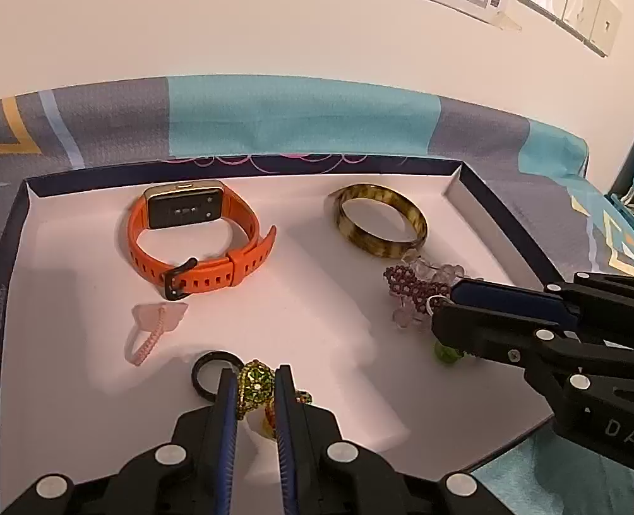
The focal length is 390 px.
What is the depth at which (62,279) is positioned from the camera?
6.16 inches

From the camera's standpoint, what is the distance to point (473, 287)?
0.528 ft

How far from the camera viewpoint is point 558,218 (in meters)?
0.335

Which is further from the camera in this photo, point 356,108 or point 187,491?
point 356,108

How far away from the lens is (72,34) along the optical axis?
0.637 ft

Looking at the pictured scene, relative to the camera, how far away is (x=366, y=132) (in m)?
0.335

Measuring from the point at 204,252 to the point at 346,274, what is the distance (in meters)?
0.075

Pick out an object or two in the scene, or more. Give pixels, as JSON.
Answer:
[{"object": "green beaded ring", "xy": [254, 383]}]

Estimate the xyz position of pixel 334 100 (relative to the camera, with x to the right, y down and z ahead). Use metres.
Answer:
(0.018, -0.130, 0.304)

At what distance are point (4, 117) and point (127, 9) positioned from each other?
0.373 ft

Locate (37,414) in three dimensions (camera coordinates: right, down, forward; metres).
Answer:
(-0.104, 0.060, 0.110)

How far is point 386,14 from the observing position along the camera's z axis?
0.282 meters

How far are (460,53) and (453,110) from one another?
62mm

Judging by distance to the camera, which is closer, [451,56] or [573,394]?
[573,394]

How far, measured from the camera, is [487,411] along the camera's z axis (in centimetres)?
16.7

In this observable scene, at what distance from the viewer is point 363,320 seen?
7.35 inches

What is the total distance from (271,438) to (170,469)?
0.072m

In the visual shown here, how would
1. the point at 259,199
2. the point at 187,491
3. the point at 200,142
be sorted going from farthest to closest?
the point at 200,142, the point at 259,199, the point at 187,491
